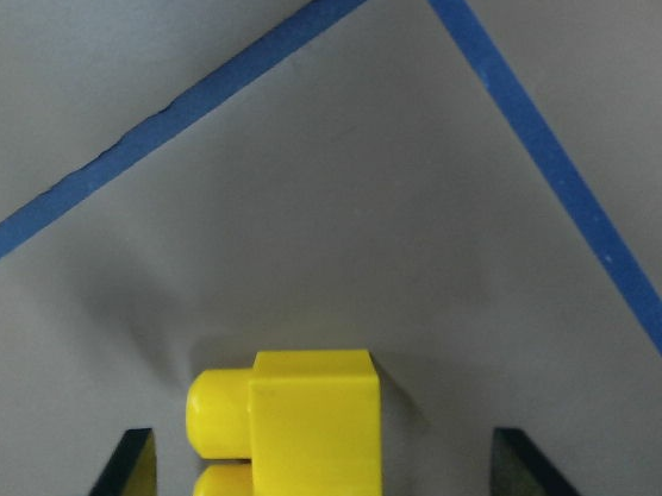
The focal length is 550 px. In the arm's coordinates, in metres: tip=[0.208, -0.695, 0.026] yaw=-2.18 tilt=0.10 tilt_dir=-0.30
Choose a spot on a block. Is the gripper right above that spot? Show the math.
Block: at (299, 429)
Where the gripper would land: (327, 437)
Offset right in the image ≈ -0.008 m
Offset up in the image ≈ 0.003 m
Image right, in the arm's axes = (cos(yaw), sin(yaw)) = (cos(-2.18), sin(-2.18)) = (-0.572, -0.820)
Image up, in the arm's axes = (-sin(yaw), cos(yaw)) = (0.820, -0.572)
Move = offset right · image right + offset up · image up = -0.008 · (-0.572, -0.820) + 0.003 · (0.820, -0.572) = (0.007, 0.005) m
Target = tip + move = (0.208, -0.695) + (0.007, 0.005) = (0.215, -0.690) m
Distance to move = √(0.007² + 0.005²) = 0.009 m
Lined up (within 0.02 m)? 0.009 < 0.02, so yes
